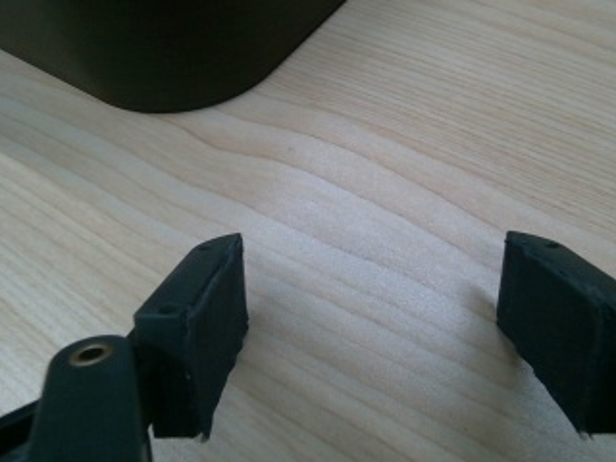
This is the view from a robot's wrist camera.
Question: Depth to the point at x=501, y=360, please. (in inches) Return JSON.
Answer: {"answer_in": 3.8}

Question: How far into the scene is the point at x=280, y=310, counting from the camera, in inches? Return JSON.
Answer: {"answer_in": 4.2}

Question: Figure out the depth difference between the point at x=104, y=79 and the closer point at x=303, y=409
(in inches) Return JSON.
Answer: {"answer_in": 1.6}

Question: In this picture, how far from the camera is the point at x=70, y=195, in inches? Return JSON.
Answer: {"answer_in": 5.1}

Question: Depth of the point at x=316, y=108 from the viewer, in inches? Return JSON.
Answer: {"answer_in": 5.6}

